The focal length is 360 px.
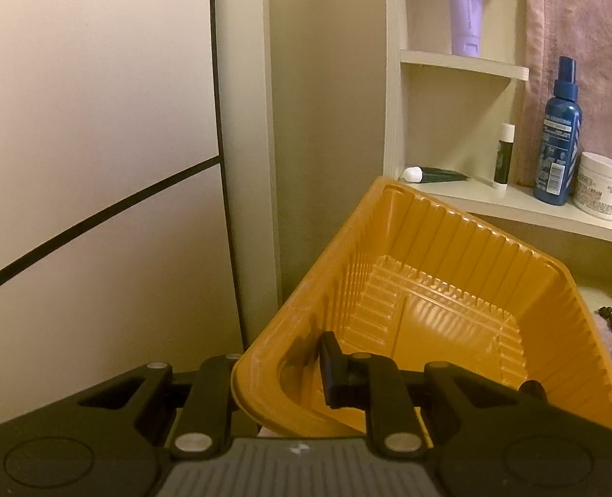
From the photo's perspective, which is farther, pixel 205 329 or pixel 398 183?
pixel 205 329

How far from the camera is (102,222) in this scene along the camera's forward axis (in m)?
0.295

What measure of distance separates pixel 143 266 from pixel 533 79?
0.470 m

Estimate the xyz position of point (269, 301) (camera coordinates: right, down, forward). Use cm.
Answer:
(-5.5, 8.0, 53.7)

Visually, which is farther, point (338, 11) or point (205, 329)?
point (205, 329)

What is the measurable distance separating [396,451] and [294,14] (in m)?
0.453

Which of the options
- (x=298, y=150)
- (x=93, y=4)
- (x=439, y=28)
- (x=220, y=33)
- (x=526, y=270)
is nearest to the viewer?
(x=93, y=4)

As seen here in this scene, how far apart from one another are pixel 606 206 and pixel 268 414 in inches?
15.23

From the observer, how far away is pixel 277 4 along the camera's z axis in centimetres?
36.9

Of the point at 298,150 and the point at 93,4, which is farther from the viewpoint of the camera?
the point at 298,150

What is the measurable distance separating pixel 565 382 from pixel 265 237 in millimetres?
397

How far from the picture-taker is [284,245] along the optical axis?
1.771 feet

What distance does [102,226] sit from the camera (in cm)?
29.4

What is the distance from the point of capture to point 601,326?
0.919ft

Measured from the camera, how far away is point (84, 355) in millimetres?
289

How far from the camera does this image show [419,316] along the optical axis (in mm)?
266

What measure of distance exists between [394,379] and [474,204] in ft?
0.935

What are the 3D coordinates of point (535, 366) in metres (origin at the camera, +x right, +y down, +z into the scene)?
(0.195, 0.098, 0.247)

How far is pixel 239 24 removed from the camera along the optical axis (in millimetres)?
362

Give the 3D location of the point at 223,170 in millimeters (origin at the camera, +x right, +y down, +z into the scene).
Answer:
(-108, -102, 453)

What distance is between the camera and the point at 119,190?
0.306 m

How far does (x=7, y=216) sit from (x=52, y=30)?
0.493 ft

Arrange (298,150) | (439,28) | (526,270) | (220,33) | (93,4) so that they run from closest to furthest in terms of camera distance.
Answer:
(93,4) < (526,270) < (439,28) < (220,33) < (298,150)
